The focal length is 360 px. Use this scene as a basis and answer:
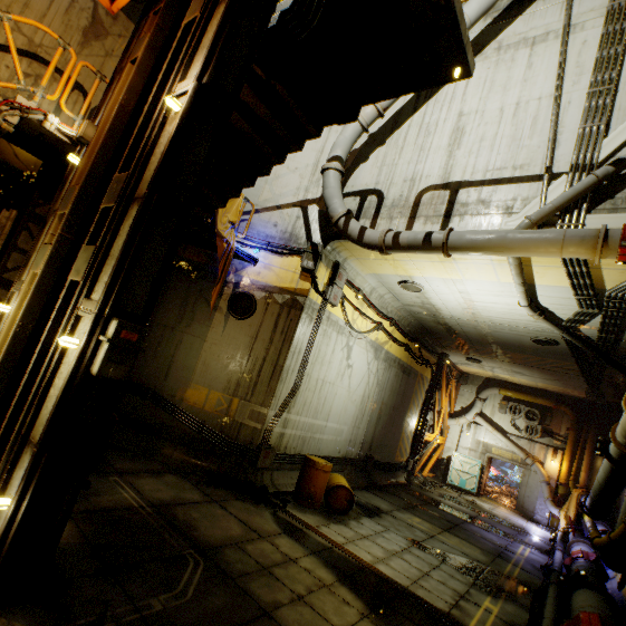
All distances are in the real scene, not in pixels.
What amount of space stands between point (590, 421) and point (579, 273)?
15.8 meters

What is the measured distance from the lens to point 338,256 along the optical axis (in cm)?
1094

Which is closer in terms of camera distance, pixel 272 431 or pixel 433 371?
pixel 272 431

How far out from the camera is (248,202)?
1007 cm

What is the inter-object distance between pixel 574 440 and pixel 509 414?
126 inches

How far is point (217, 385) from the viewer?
31.6 ft

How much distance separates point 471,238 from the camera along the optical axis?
7.36 metres

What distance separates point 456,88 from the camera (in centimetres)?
966

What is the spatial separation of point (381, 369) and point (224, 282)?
745 centimetres

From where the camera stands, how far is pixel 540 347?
13894 mm

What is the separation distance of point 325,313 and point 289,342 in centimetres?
166

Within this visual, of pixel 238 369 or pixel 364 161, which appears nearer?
pixel 238 369

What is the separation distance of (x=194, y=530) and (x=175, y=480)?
221cm

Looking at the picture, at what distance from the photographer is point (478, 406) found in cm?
2249

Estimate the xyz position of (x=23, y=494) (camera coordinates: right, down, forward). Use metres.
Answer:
(-2.91, 1.83, 3.43)

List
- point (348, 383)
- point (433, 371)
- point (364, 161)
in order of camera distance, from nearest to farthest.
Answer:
1. point (364, 161)
2. point (348, 383)
3. point (433, 371)

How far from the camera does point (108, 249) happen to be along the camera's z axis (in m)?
4.27

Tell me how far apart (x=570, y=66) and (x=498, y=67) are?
1616mm

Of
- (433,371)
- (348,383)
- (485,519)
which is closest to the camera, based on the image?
(348,383)

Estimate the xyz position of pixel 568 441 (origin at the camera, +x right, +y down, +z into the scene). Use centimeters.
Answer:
(1383, 700, 1959)

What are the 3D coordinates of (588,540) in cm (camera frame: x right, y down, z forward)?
(1091, 905, 1418)

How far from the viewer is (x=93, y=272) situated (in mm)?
4186
